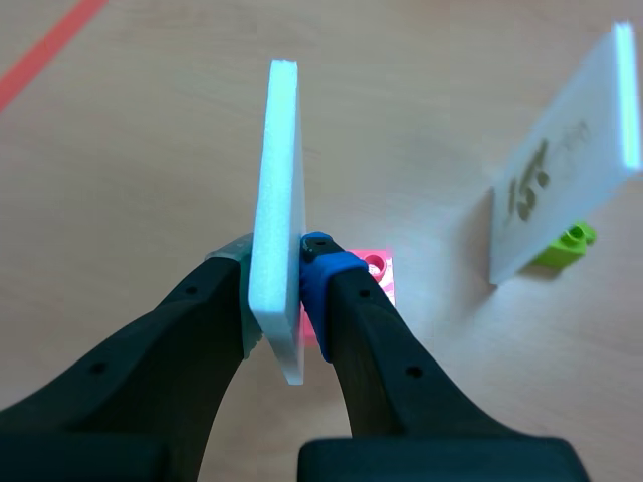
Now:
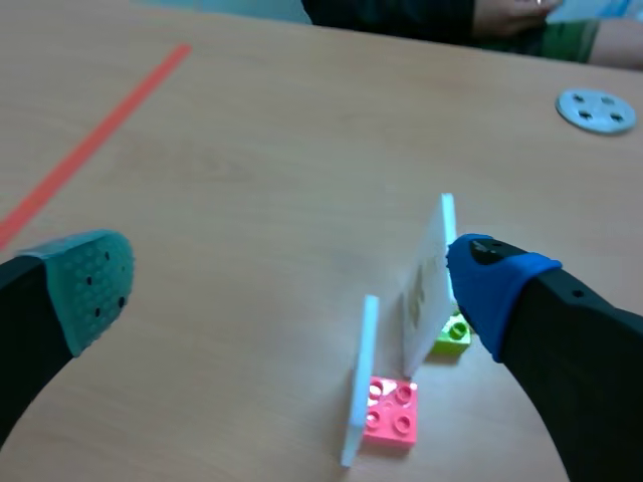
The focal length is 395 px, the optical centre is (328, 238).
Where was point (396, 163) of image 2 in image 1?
[481, 32]
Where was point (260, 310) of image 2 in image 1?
[314, 200]
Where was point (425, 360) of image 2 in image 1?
[522, 269]
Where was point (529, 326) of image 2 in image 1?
on the gripper
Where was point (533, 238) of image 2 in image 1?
out of view
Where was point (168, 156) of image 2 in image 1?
[195, 12]
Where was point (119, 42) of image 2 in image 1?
out of view
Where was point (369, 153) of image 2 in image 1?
[447, 18]
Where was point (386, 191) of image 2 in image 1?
[469, 66]
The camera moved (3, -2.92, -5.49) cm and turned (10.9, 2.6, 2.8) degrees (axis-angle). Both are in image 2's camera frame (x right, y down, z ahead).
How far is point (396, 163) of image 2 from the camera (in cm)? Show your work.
In image 1: (481, 32)
Lens distortion: small
Corrected for the turn = (481, 32) rotated by (-10.9, -2.6, -2.8) degrees = (443, 116)
Disparity in x = 443 - 396 = 47 px
Pixels from centre = 443 - 328 = 115 px
Depth = (focal length * move right - pixels from centre * move ahead) / disparity = (395 * 3 - 115 * (-5.49)) / 47 = (1185 - (-631.35)) / 47 = 1816.35 / 47 = 38.6 cm
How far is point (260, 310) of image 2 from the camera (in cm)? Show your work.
In image 1: (314, 200)
Lens distortion: small
Corrected for the turn = (314, 200) rotated by (-10.9, -2.6, -2.8) degrees = (296, 277)
Disparity in x = 296 - 260 = 36 px
Pixels from centre = 296 - 328 = -32 px
Depth = (focal length * move right - pixels from centre * move ahead) / disparity = (395 * 3 - (-32) * (-5.49)) / 36 = (1185 - 175.68) / 36 = 1009.32 / 36 = 28.0 cm
